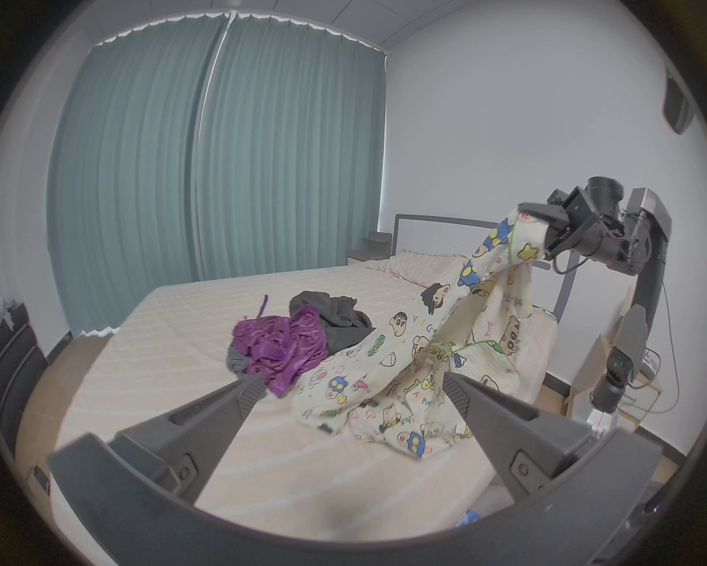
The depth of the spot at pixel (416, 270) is 119.6 cm.
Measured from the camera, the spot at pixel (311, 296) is 64.0 cm away.
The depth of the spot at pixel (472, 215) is 115.4 cm.
